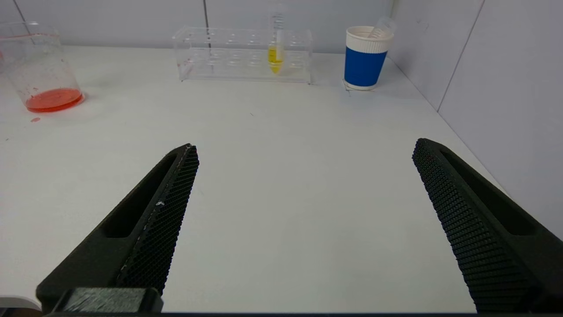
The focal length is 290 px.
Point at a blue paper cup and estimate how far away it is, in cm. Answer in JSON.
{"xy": [366, 49], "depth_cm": 45.3}
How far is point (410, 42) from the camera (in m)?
0.553
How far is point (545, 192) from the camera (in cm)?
27.0
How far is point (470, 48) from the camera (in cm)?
37.6
